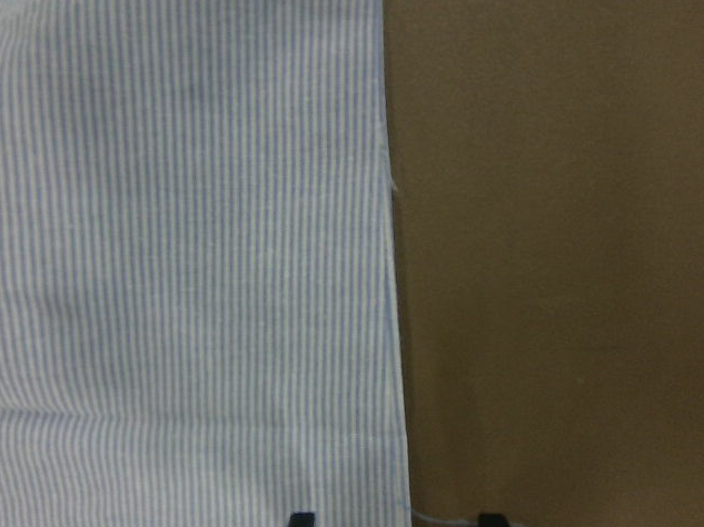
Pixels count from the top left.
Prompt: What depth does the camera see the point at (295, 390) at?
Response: Approx. 151 millimeters

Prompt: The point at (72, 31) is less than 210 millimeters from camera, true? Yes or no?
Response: Yes

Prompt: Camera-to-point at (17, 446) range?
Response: Approx. 152 millimeters

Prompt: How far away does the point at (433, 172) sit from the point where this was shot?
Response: Approx. 147 millimeters

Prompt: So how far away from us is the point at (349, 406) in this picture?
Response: Approx. 151 millimeters

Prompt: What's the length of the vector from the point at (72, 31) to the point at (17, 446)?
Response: Approx. 119 millimeters

